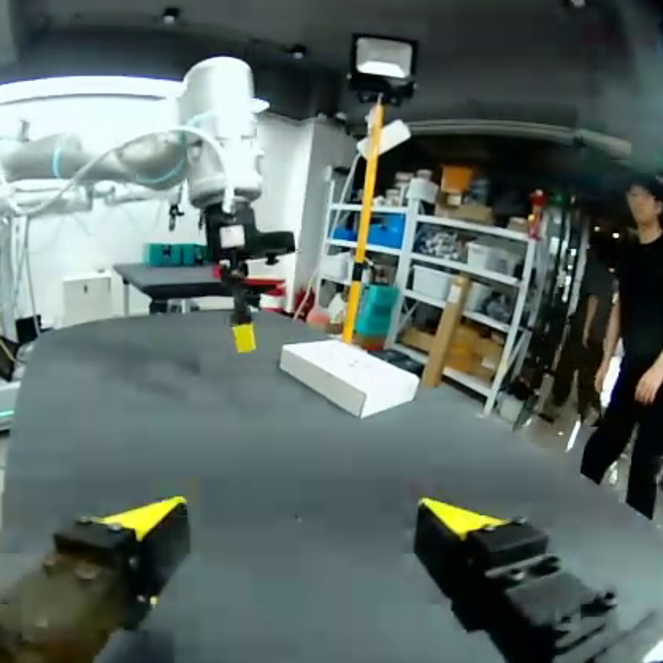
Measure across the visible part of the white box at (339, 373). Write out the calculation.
Actual span ≈ 22.9 cm
Edge pixels: (284, 346), (402, 403)
Span in the image = sqrt((402 - 284)^2 + (403 - 346)^2) = 131 px
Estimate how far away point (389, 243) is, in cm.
291.8
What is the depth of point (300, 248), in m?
3.58
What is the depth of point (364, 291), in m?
2.81
